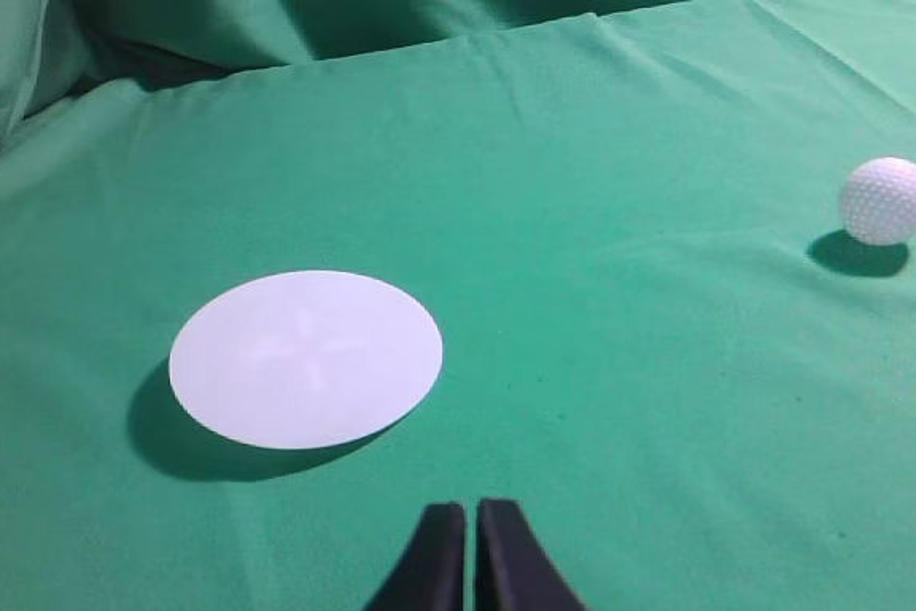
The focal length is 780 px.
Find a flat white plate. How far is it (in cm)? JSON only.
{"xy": [304, 358], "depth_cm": 34.3}
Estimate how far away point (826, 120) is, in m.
0.47
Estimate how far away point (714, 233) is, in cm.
39.7
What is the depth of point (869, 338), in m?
0.33
